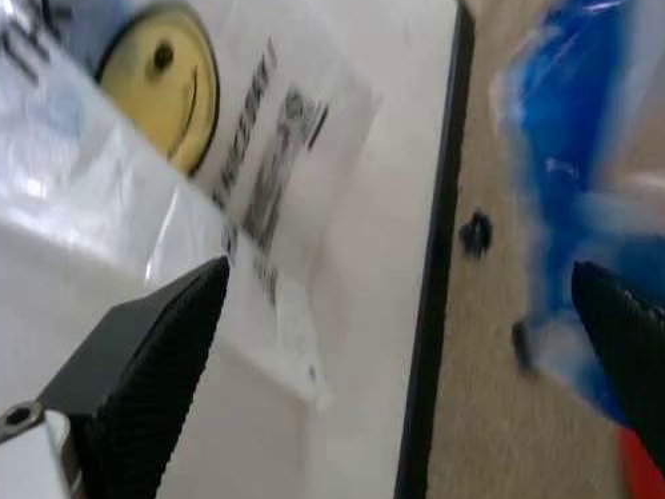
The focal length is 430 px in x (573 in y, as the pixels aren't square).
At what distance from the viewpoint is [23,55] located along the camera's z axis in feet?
0.880

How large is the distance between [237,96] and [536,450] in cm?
39.4

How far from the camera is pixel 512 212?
0.571 metres

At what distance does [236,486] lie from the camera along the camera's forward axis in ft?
1.166

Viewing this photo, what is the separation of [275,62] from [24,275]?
0.240 metres

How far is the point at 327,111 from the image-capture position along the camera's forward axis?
0.447 meters

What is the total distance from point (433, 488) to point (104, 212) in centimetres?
40.6

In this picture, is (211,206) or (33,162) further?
(211,206)

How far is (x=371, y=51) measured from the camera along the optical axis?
57.6cm

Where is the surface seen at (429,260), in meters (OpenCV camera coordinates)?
(0.134, 0.012, 0.583)

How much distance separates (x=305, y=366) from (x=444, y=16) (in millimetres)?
578

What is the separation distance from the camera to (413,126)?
0.618 meters

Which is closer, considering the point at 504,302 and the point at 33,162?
the point at 33,162

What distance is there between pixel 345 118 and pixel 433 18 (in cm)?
35.1

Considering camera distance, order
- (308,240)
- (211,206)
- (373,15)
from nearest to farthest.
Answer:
1. (211,206)
2. (308,240)
3. (373,15)

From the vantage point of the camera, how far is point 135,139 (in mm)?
302

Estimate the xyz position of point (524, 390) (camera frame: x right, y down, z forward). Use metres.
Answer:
(0.216, 0.118, 0.466)

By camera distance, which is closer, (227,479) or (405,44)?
(227,479)

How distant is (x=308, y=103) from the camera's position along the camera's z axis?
17.21 inches

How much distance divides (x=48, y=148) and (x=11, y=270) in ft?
0.221

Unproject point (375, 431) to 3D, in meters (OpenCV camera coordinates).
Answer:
(0.048, 0.149, 0.468)

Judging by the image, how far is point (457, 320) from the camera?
0.566 m

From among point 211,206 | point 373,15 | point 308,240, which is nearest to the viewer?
point 211,206
